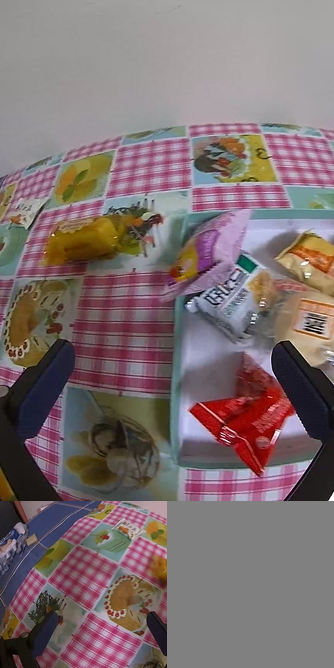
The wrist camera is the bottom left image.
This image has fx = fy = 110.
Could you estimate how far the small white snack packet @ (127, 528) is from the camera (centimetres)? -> Somewhere near 24.1 centimetres.
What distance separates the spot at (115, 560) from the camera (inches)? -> Somewhere near 9.2 inches.
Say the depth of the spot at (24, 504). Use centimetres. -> The camera is 83.1 centimetres from the spot at (24, 504).
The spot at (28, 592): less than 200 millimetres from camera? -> no
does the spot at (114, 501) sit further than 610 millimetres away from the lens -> no
